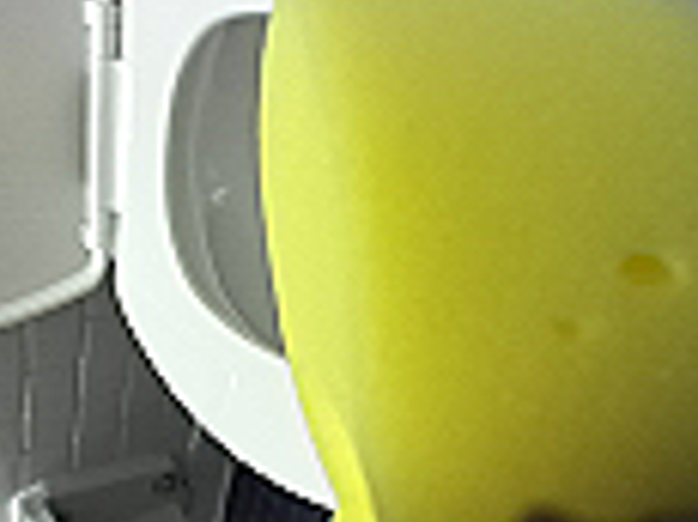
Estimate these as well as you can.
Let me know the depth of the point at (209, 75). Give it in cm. 39.6 cm
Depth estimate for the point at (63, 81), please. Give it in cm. 45.1 cm
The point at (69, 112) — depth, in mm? 458 mm
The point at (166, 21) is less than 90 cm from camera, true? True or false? true
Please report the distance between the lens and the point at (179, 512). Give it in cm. 108.5 cm
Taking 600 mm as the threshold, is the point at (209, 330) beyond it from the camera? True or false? false
